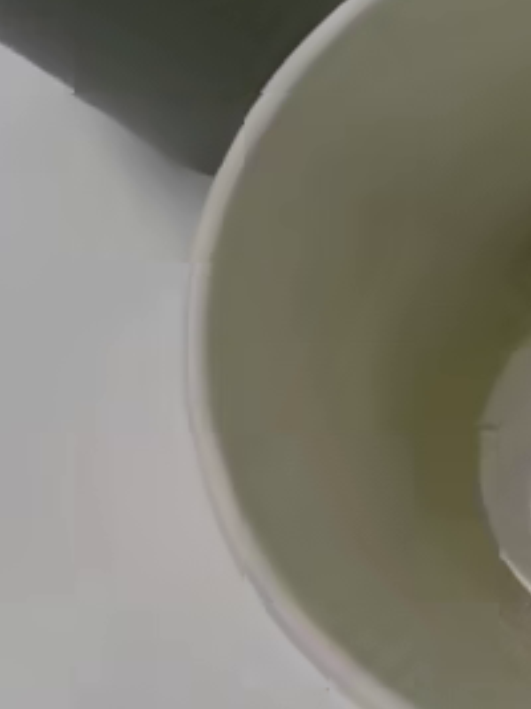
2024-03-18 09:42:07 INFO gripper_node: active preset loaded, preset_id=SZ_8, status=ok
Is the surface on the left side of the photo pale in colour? Yes, the surface on the left is a pale grey or white.
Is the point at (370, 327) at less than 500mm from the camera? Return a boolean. True
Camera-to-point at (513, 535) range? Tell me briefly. Somewhere near 416mm.
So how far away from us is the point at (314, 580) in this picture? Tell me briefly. Roughly 250mm.
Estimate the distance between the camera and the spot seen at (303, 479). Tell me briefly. Depth: 281mm.
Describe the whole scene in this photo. A close-up, slightly blurry view looks into an open, hollow container with a pale rim and a dull greenish-grey inside. A pale surface lies to its left, with a dark shape in the upper left corner. A lighter rounded area is partly visible inside the container at the right edge.
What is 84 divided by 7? 84 divided by 7 is 12.
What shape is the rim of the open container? Round and curved, like a circle.
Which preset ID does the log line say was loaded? The log line says the preset ID is SZ_8.
